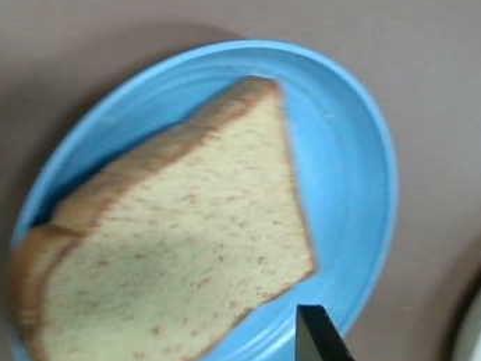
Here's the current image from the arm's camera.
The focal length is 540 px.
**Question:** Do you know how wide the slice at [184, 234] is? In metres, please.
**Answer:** 0.132

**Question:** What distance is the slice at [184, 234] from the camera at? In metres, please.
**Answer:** 0.223

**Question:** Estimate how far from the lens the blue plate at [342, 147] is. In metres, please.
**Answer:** 0.277

